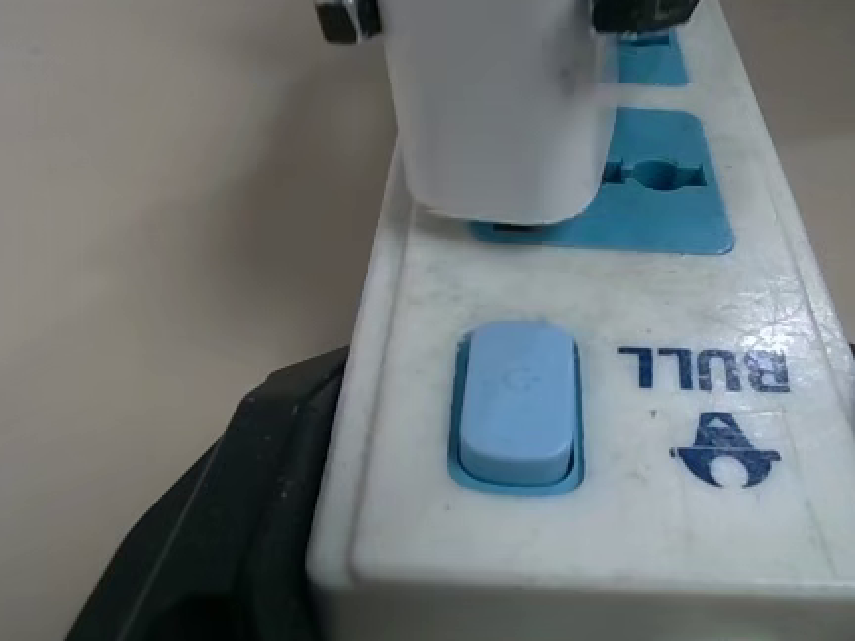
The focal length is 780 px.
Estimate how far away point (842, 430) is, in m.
0.08
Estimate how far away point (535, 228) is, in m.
0.10
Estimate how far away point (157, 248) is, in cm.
14.4
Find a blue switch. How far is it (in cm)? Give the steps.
Location: (517, 418)
Edges: (456, 407), (578, 407)
Span in the image = 578 - 456 = 122 px
Actual span ≈ 1.2 cm
Distance from the camera = focal length × actual span / span in the image = 780 × 1.2 / 122 = 7.7 cm
